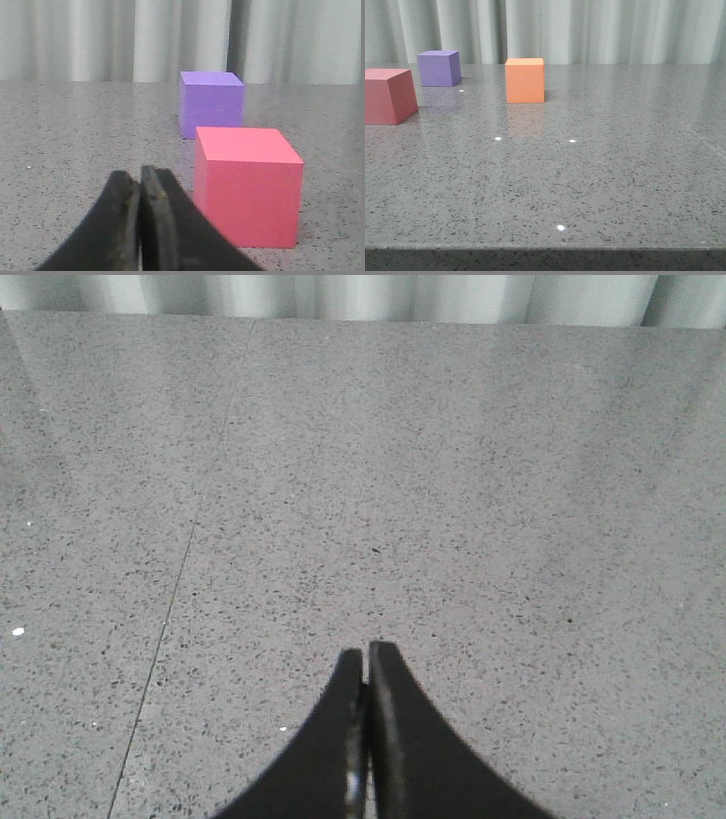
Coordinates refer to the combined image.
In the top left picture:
The camera sees the purple cube at (x=212, y=103) at a depth of 48 cm.
Of the two, the surface at (x=107, y=83) and the pinkish-red cube at (x=247, y=185), the one nearest the camera is the pinkish-red cube at (x=247, y=185).
The camera sees the surface at (x=89, y=244) at a depth of 8 cm.
Measured from the camera, the surface at (x=328, y=35) is 73 cm away.
The surface at (x=295, y=23) appears at a camera distance of 74 cm.
The distance between the camera and the surface at (x=64, y=25) comes out to 68 cm.
